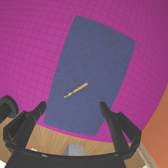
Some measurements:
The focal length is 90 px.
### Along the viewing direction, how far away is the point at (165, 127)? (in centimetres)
The point at (165, 127) lies at roughly 28.9 cm from the camera.

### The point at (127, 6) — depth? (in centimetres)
The estimated depth of the point at (127, 6) from the camera is 19.7 cm.

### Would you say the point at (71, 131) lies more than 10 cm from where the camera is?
Yes

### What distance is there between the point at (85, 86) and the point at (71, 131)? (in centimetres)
A string stretched from the point at (85, 86) to the point at (71, 131) would measure 17.7 cm.

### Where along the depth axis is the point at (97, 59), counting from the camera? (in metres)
Measured from the camera, the point at (97, 59) is 0.234 m away.

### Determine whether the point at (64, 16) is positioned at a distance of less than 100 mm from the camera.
No

